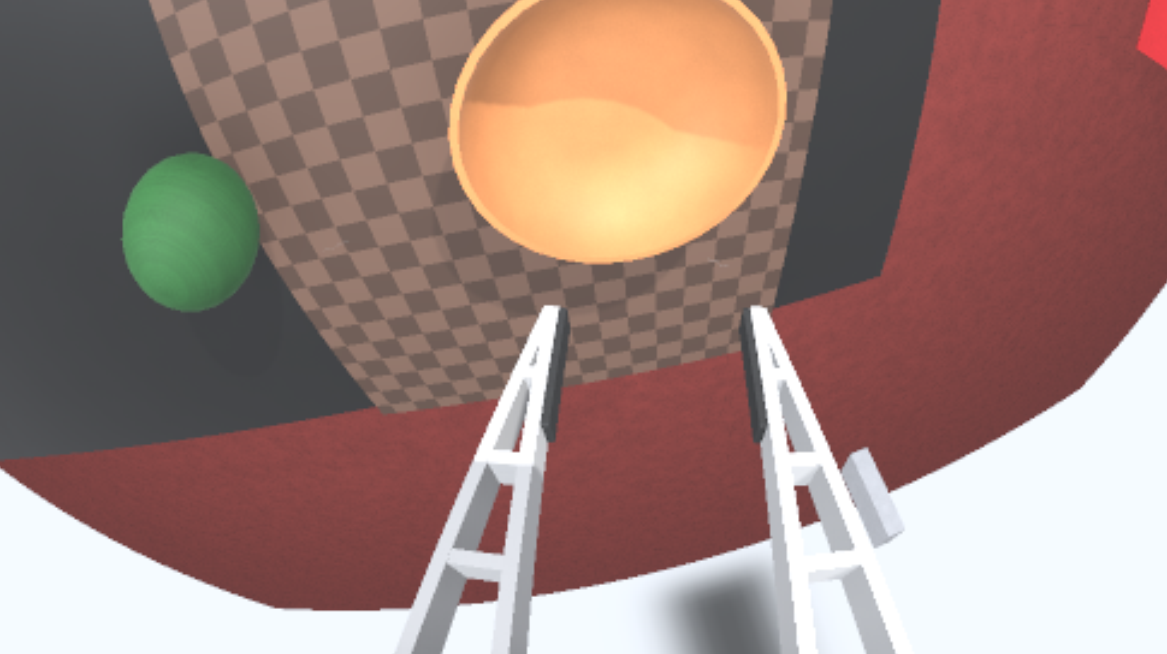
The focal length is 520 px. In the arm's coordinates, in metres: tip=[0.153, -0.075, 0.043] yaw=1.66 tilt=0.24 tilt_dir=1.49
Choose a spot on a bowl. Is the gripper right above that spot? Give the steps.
Bowl: at (617, 114)
Spot straight below the gripper: (596, 126)
Offset right in the image: about 0.008 m
Offset up in the image: about 0.004 m
Image right, in the arm's axes = (cos(yaw), sin(yaw)) = (cos(1.66), sin(1.66)) = (-0.089, 0.996)
Image up, in the arm's axes = (-sin(yaw), cos(yaw)) = (-0.996, -0.089)
Move = offset right * image right + offset up * image up = 0.008 * (-0.089, 0.996) + 0.004 * (-0.996, -0.089) = (-0.005, 0.008) m
New position = tip + move = (0.153, -0.075) + (-0.005, 0.008) = (0.148, -0.067) m
Distance to move = sqrt((-0.005)^2 + 0.008^2) = 0.009 m
Lined up (within 0.02 m)? 0.009 < 0.02, so yes
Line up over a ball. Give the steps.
Ball: at (191, 232)
Spot straight below the gripper: (596, 126)
Offset right in the image: about -0.150 m
Offset up in the image: about 0.018 m, after correcting for the viewing angle (in raw pixels, the point is below the landing spot)
Image right, in the arm's axes = (cos(yaw), sin(yaw)) = (cos(1.66), sin(1.66)) = (-0.089, 0.996)
Image up, in the arm's axes = (-sin(yaw), cos(yaw)) = (-0.996, -0.089)
Move = offset right * image right + offset up * image up = -0.150 * (-0.089, 0.996) + 0.018 * (-0.996, -0.089) = (-0.005, -0.151) m
New position = tip + move = (0.153, -0.075) + (-0.005, -0.151) = (0.148, -0.226) m
Distance to move = sqrt((-0.005)^2 + (-0.151)^2) = 0.151 m
Already lined up (within 0.02 m)? 0.151 >= 0.02, so no
